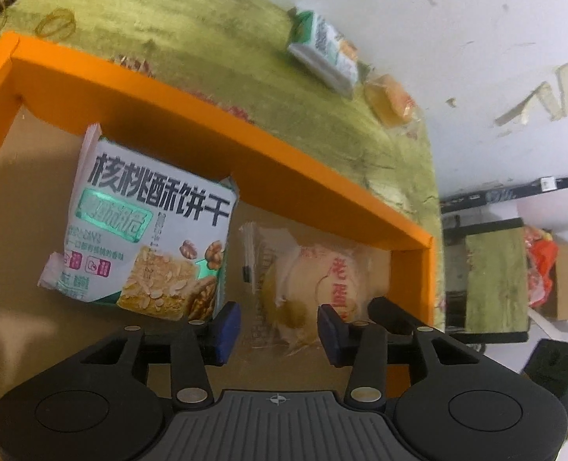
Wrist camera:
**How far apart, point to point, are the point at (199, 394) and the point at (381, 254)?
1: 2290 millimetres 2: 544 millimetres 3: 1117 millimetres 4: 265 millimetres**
4

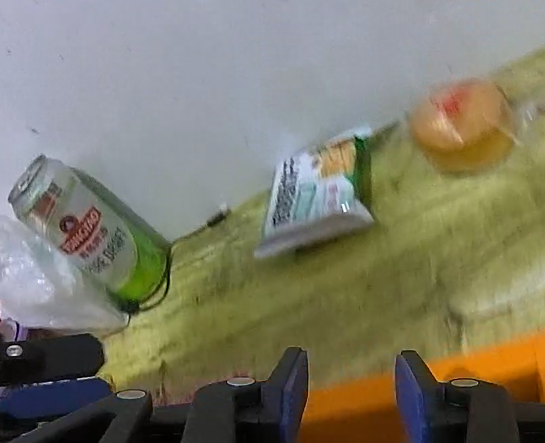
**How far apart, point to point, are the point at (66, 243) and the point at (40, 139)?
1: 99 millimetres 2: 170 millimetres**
1

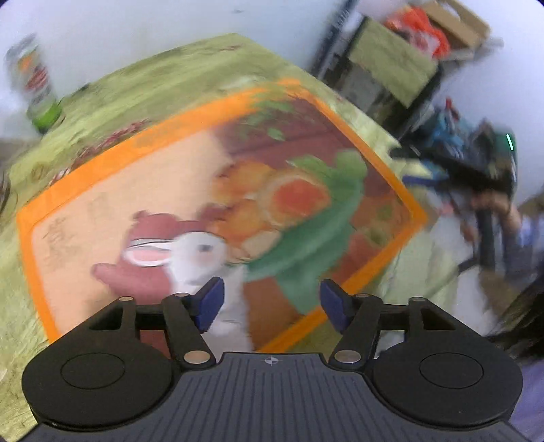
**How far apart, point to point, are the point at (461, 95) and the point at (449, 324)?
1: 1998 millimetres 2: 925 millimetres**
1

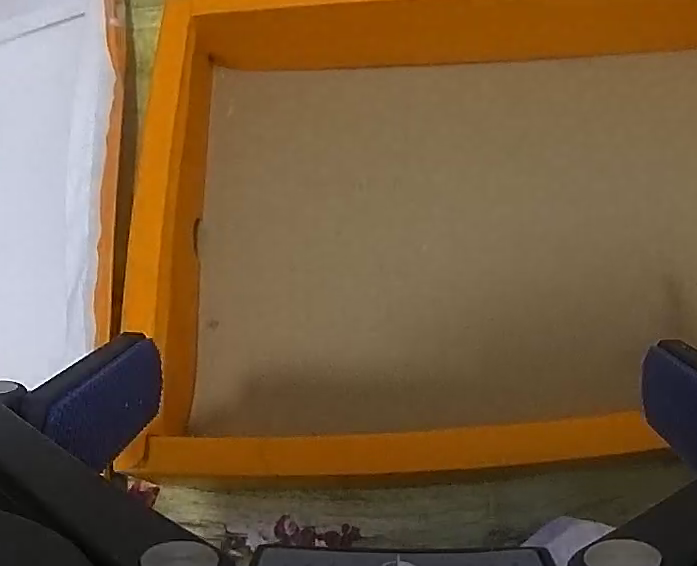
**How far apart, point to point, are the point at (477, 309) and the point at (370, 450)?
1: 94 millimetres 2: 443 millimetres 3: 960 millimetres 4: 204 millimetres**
1

